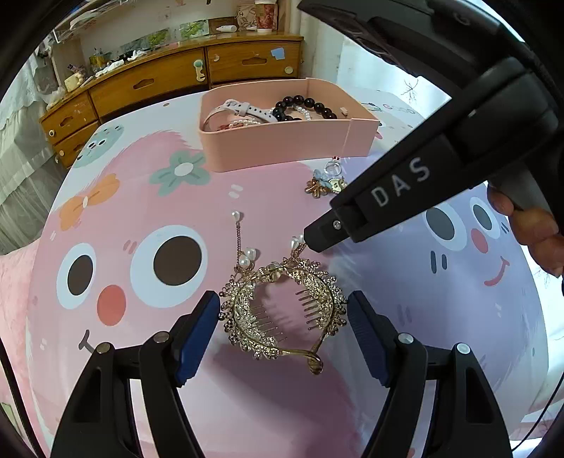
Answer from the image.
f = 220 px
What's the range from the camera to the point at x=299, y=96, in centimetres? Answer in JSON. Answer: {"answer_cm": 25.2}
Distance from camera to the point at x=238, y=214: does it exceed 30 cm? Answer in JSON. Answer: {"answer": false}
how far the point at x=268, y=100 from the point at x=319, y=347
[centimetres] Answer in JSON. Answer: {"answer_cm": 29.3}
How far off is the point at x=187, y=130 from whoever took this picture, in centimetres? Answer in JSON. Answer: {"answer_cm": 24.2}
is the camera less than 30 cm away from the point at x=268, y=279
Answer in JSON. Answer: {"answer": true}
